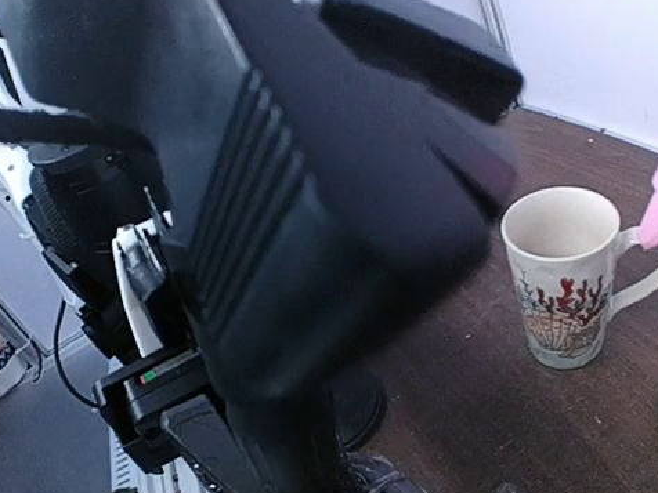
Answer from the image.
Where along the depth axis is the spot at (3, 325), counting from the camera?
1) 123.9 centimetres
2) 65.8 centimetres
2
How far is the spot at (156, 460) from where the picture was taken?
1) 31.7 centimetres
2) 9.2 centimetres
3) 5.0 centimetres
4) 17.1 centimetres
4
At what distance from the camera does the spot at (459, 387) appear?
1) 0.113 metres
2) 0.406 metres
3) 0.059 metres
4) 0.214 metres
2
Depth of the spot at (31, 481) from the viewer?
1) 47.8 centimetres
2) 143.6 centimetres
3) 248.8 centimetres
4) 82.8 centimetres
1
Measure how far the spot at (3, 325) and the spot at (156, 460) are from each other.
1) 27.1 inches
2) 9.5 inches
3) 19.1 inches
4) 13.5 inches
1
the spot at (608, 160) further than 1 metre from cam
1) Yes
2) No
2
